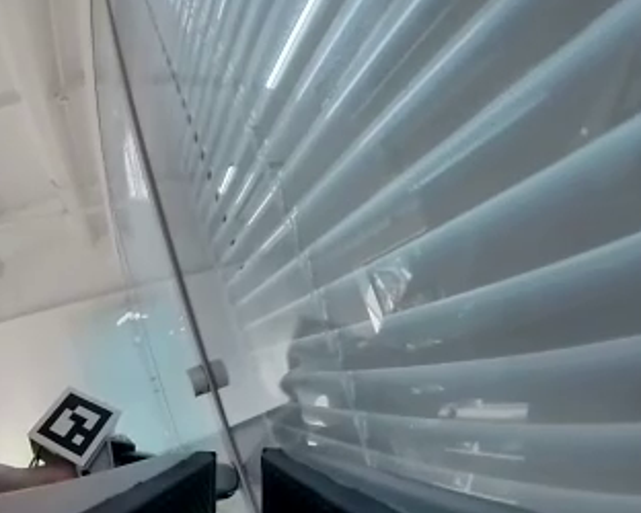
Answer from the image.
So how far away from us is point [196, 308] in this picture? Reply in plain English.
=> The range from the camera to point [196, 308] is 28.9 cm.
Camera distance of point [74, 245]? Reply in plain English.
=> From the viewpoint of this photo, point [74, 245] is 380.7 cm away.
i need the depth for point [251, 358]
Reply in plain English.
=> The z-distance from the camera to point [251, 358] is 27.4 cm.
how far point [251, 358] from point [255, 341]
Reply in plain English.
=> A straight line from point [251, 358] to point [255, 341] would be 2.4 cm long.
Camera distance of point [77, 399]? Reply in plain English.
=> The scene depth at point [77, 399] is 21.2 cm.
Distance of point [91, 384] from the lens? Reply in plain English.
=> Point [91, 384] has a depth from the camera of 316.8 cm.
